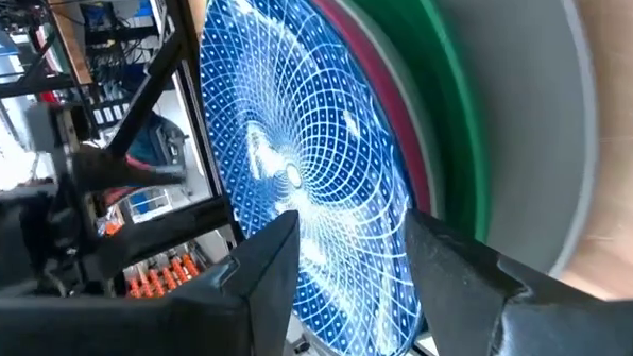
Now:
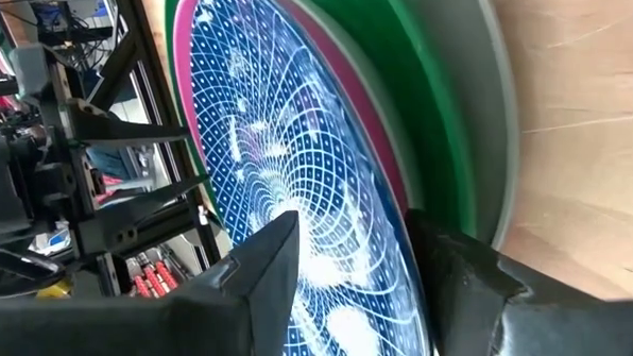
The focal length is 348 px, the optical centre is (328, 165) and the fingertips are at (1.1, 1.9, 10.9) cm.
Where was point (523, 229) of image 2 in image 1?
[593, 242]
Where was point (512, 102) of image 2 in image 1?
[590, 108]
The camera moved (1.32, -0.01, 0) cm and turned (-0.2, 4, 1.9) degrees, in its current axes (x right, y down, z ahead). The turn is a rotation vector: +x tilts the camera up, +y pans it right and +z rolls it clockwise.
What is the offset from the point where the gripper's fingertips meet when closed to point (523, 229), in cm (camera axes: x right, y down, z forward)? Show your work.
Same point in image 1: (593, 242)
Lens distortion: small
With the camera's turn undone = (593, 242) rotated by (0.2, -4, -1.9) degrees = (559, 229)
Shift in x = 559 − 523 = 36 px
Pixels from centre = 559 − 328 = 231 px
Depth = (focal length × move right − pixels from centre × move ahead) / shift = (348 × 1.32 − 231 × 0) / 36 = (459.36 − 0) / 36 = 459.36 / 36 = 12.8 cm
Right of the camera = (x − centre x) × depth / focal length = (523 − 328) × 12.8 / 348 = 7.2 cm
Down from the camera = (y − centre y) × depth / focal length = (229 − 165) × 12.8 / 348 = 2.4 cm
Offset = (right, down, depth) − fingertips = (7.2, 2.4, 12.8) − (1.1, 1.9, 10.9) = (6.1, 0.5, 1.9) cm
If I closed now, would that point be between the fingertips? no
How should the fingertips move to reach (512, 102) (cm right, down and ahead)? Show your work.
Same point in image 1: (590, 108)
Lens distortion: small
With the camera's turn undone = (590, 108) rotated by (0.2, -4, -1.9) degrees = (552, 102)
Shift in x = 552 − 512 = 40 px
Pixels from centre = 552 − 328 = 224 px
Depth = (focal length × move right − pixels from centre × move ahead) / shift = (348 × 1.32 − 224 × 0) / 40 = (459.36 − 0) / 40 = 459.36 / 40 = 11.5 cm
Right of the camera = (x − centre x) × depth / focal length = (512 − 328) × 11.5 / 348 = 6.1 cm
Down from the camera = (y − centre y) × depth / focal length = (102 − 165) × 11.5 / 348 = -2.1 cm
Offset = (right, down, depth) − fingertips = (6.1, -2.1, 11.5) − (1.1, 1.9, 10.9) = (5.0, -4.0, 0.6) cm
If I closed now, would that point be between the fingertips? no
